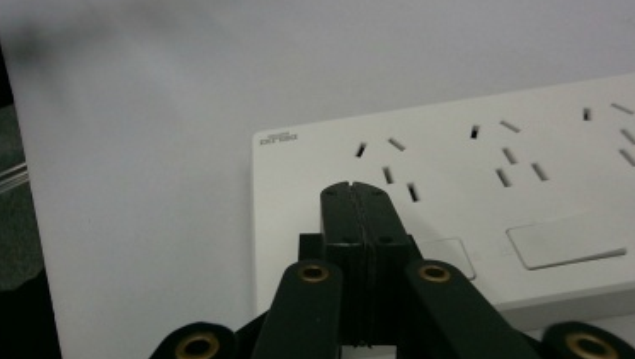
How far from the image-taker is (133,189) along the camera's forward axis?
0.558 feet

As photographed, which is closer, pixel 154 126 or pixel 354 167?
pixel 354 167

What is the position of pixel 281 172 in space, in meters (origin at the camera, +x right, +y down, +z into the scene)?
(-0.013, -0.002, 0.136)

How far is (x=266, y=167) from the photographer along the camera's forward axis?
13.8 centimetres

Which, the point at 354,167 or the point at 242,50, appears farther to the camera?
the point at 242,50

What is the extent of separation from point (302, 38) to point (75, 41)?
166 mm

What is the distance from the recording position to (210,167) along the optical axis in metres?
0.175

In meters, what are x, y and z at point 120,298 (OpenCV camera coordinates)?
(-0.074, 0.044, 0.136)

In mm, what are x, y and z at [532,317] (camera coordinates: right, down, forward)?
(62, 40, 105)

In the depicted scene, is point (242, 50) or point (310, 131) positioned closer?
point (310, 131)

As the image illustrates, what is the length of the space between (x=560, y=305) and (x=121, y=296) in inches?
5.73

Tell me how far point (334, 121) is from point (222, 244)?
2.63 inches

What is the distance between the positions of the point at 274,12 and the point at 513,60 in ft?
0.529

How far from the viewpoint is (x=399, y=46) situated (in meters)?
0.225

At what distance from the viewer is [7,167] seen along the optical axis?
1.138 metres

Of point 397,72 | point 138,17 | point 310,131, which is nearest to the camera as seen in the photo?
point 310,131

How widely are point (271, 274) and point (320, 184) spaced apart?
1.80 inches

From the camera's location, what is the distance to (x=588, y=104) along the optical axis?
0.144m

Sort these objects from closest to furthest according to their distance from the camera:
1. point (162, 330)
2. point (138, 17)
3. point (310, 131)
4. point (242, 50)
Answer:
point (162, 330) → point (310, 131) → point (242, 50) → point (138, 17)

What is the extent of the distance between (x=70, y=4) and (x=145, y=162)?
22.2 cm

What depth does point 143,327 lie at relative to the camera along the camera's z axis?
128 mm

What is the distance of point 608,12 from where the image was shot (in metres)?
0.229

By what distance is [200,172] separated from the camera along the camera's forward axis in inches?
6.81
